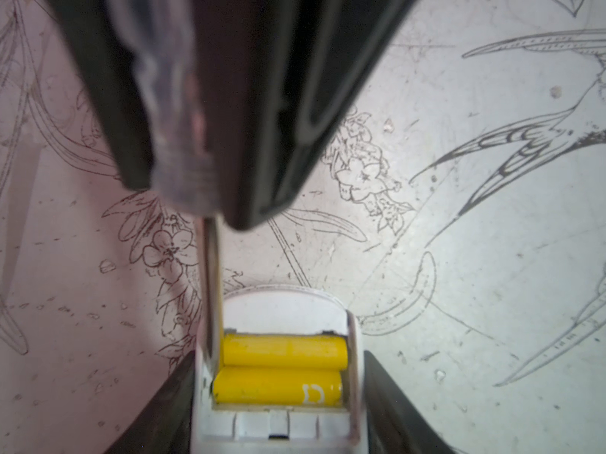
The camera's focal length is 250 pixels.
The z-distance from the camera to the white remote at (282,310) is 0.088 m.
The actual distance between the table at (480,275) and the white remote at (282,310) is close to 0.081 m.
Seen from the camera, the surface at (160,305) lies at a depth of 0.097 m.
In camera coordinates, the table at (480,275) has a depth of 0.110 m.
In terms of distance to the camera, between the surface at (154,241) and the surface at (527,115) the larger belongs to the surface at (527,115).
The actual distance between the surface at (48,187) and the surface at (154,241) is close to 0.053 m.
